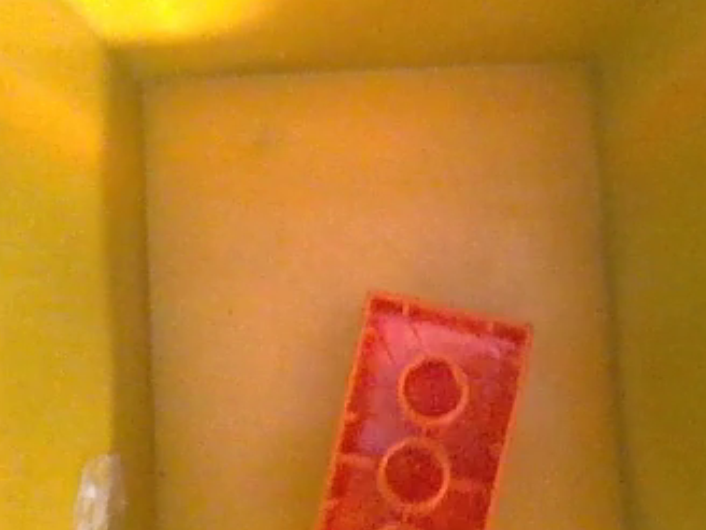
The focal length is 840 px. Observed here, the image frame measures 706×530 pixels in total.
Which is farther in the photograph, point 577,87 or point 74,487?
point 577,87

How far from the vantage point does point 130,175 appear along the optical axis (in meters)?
0.172

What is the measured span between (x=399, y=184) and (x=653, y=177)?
0.186 ft

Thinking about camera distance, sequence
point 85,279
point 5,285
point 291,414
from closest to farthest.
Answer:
point 5,285, point 85,279, point 291,414

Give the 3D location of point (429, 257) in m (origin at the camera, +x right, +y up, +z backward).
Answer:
(0.017, 0.002, -0.179)

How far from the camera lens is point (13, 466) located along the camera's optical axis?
0.383 feet

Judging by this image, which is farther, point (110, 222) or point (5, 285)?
point (110, 222)

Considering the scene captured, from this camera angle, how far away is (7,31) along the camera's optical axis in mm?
124

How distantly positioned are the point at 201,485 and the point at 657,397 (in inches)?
3.67

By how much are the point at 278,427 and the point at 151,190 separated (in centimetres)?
5.7

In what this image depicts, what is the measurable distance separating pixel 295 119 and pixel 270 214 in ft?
0.070

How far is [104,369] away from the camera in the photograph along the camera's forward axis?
0.150 meters

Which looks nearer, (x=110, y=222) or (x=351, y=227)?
(x=110, y=222)

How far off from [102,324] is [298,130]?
0.060 meters

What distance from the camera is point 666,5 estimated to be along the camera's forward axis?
0.129m

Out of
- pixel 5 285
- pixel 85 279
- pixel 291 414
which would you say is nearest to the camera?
pixel 5 285

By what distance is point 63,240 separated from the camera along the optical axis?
13.8cm

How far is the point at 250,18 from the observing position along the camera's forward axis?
15.4 cm

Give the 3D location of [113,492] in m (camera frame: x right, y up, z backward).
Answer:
(-0.041, -0.039, -0.147)

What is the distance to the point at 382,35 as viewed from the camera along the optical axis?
162 mm

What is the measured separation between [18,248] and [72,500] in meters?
0.040

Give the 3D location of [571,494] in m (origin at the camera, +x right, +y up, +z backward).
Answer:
(0.046, -0.048, -0.172)

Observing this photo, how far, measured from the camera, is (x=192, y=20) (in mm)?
155
